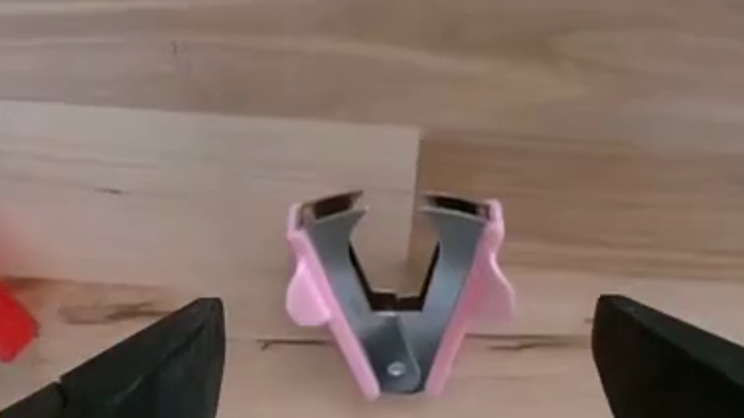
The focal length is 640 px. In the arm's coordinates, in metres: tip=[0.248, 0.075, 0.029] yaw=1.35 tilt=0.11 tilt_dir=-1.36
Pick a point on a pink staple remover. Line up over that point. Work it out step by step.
Pink staple remover: pixel (397, 332)
Where the gripper would land: (424, 242)
Offset right in the image ≈ -0.004 m
Offset up in the image ≈ -0.021 m
Image right, in the arm's axes = (cos(yaw), sin(yaw)) = (cos(1.35), sin(1.35)) = (0.219, 0.976)
Image up, in the arm's axes = (-sin(yaw), cos(yaw)) = (-0.976, 0.219)
Move = offset right × image right + offset up × image up = -0.004 × (0.219, 0.976) + (-0.021) × (-0.976, 0.219) = (0.020, -0.009) m
Target = tip + move = (0.248, 0.075) + (0.020, -0.009) = (0.268, 0.066) m
Distance to move = √(0.020² + (-0.009)²) = 0.022 m
Already lined up (within 0.02 m)? 0.022 ≥ 0.02, so no
